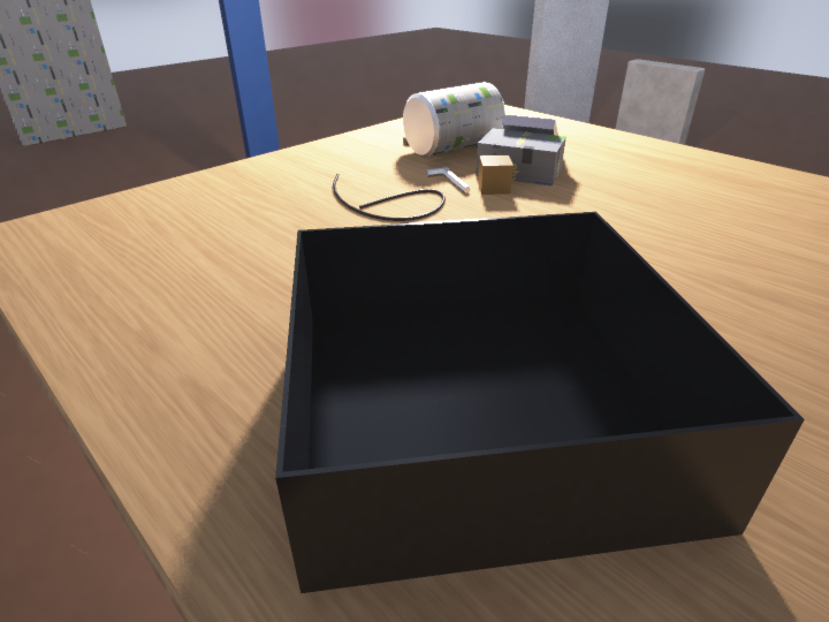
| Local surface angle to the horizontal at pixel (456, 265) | 90° |
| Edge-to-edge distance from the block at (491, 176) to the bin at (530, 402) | 210 mm |
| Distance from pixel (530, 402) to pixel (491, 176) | 319 mm |
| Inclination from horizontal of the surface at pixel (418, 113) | 90° |
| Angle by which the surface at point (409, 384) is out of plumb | 90° |
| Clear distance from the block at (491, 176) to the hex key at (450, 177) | 11 mm |
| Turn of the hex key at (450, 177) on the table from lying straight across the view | 70° |
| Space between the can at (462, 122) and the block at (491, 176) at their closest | 74 mm |
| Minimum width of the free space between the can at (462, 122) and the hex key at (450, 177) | 36 mm |
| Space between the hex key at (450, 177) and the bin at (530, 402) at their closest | 217 mm |
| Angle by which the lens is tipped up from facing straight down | 56° |
